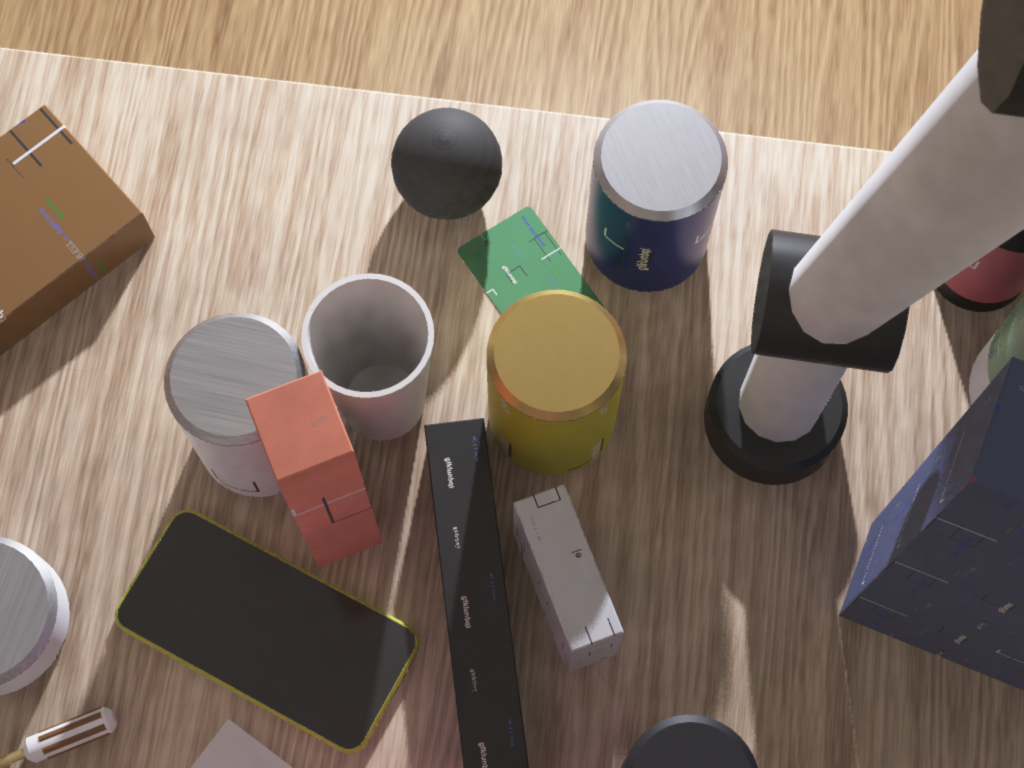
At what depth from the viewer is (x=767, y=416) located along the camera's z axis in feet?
2.92

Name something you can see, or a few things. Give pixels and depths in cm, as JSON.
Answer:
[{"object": "can", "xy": [554, 381], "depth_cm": 85.5}, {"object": "ball", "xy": [446, 163], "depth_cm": 94.8}]

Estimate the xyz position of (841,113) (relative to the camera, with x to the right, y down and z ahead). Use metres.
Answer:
(0.366, -0.301, 1.826)

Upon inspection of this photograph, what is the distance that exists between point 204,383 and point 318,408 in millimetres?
107

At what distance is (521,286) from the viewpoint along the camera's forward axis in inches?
39.01

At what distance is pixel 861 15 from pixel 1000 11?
5.207ft

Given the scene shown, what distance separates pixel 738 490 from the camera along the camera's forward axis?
37.41 inches

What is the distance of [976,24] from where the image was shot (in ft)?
6.11

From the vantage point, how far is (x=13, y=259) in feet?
3.15

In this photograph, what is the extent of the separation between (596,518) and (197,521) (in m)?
0.23

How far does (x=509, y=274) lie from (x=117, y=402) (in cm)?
24.5

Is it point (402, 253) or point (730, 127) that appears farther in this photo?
point (730, 127)

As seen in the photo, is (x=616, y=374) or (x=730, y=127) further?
(x=730, y=127)

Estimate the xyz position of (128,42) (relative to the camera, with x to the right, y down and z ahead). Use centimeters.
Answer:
(-43.3, -38.6, 185.5)

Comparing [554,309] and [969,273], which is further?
[969,273]

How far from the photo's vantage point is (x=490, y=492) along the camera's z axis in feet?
2.98

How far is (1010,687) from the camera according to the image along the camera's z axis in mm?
913

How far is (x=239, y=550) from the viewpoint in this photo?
93.0 centimetres
